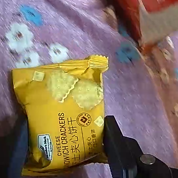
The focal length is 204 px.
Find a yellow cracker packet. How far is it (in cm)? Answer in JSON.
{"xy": [64, 110], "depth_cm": 11.6}
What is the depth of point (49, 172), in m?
0.109
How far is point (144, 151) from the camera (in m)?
0.159
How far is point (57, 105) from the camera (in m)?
0.117
